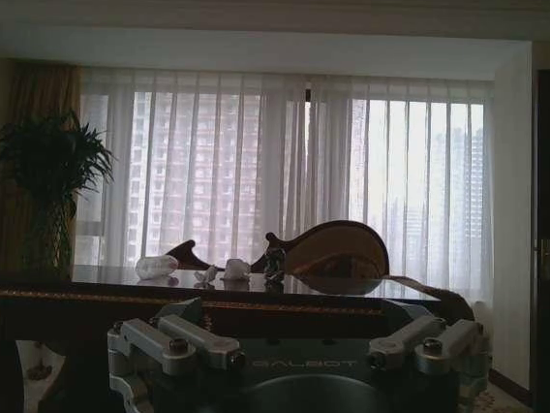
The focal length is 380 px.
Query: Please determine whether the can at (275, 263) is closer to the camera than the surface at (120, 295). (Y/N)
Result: N
